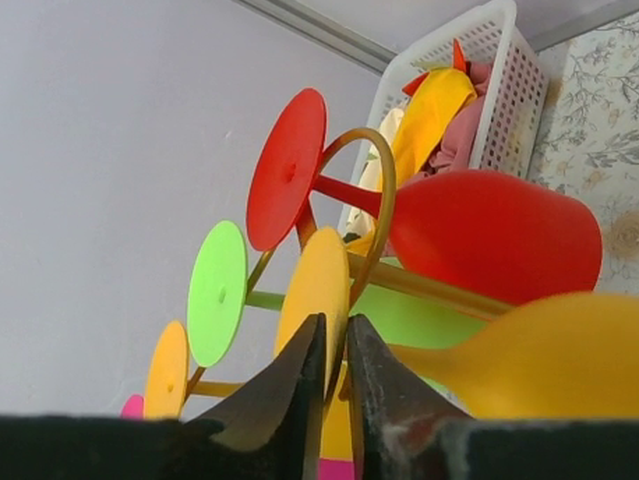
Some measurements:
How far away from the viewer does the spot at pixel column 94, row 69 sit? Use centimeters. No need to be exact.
69cm
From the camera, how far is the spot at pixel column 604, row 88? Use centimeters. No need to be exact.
54cm
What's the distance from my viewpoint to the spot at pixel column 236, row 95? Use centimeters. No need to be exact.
77cm
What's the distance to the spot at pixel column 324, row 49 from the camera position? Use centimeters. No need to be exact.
82cm
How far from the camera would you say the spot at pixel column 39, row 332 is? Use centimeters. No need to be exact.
67cm
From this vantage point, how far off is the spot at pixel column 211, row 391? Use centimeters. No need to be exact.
32cm
